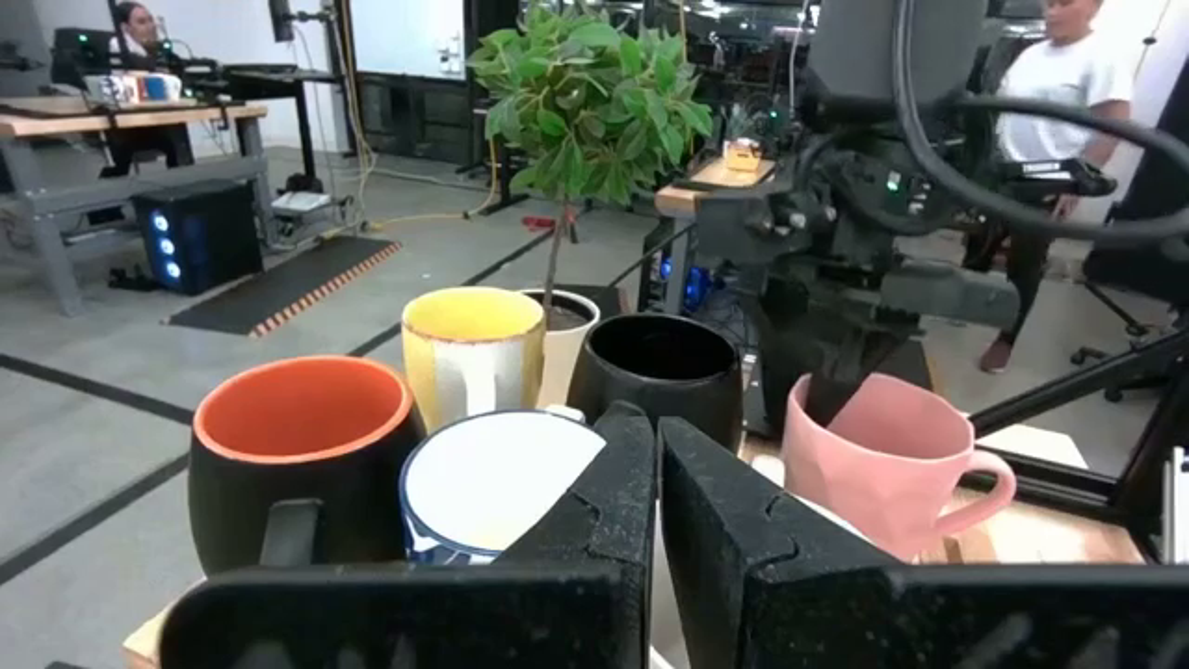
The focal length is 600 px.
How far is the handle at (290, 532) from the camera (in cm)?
22.8
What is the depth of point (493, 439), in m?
0.25
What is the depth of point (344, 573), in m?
0.04
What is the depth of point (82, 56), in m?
3.20
